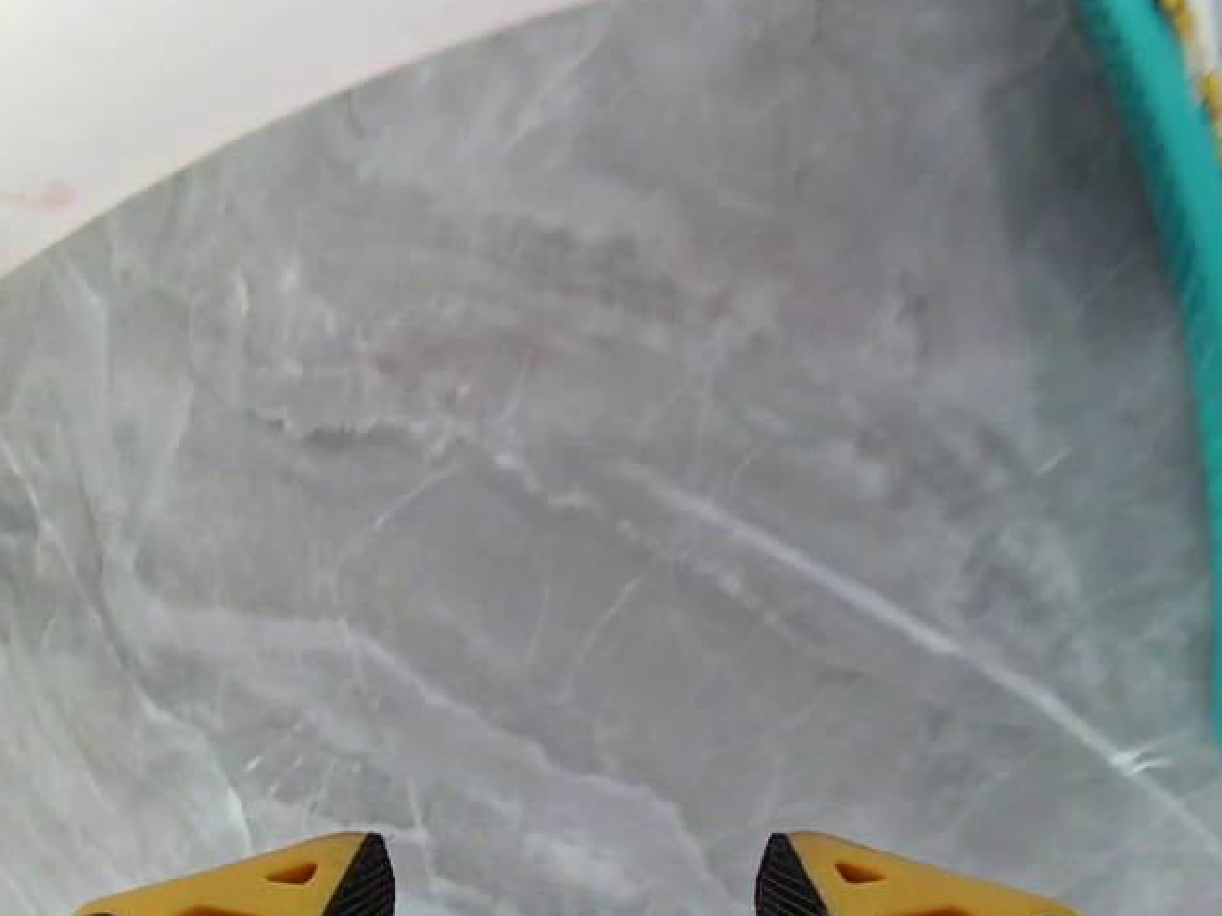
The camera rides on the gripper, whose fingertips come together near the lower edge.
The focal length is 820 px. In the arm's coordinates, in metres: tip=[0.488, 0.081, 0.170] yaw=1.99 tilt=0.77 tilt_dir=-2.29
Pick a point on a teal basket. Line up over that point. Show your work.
Teal basket: pixel (1182, 149)
Spot straight below the gripper: (774, 727)
Gap right in the image: about 0.116 m
Gap up in the image: about 0.119 m
Image right, in the arm's axes = (cos(yaw), sin(yaw)) = (cos(1.99), sin(1.99)) = (-0.407, 0.913)
Image up, in the arm's axes = (-sin(yaw), cos(yaw)) = (-0.913, -0.407)
Move = gap right * image right + gap up * image up = 0.116 * (-0.407, 0.913) + 0.119 * (-0.913, -0.407) = (-0.156, 0.057) m
Goal = tip + move = (0.488, 0.081) + (-0.156, 0.057) = (0.332, 0.138) m
Length of the move = sqrt((-0.156)^2 + 0.057^2) = 0.166 m
Lined up to begin with (within 0.02 m)? 0.166 >= 0.02, so no
